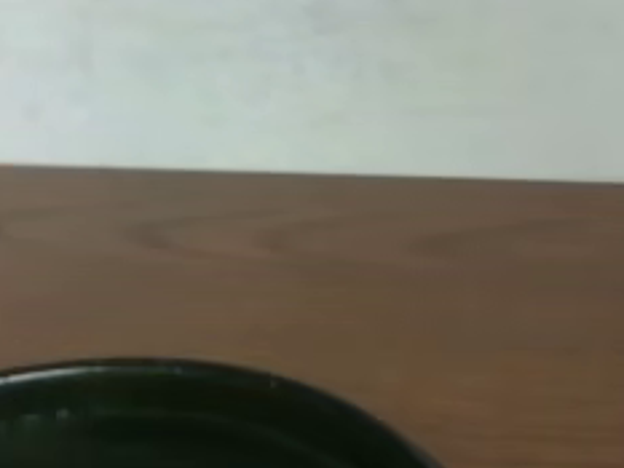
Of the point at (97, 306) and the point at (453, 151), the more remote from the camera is the point at (453, 151).
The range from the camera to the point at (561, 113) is 57.4 cm.
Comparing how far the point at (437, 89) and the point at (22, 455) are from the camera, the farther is the point at (437, 89).
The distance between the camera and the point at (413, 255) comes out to 53.0 cm.
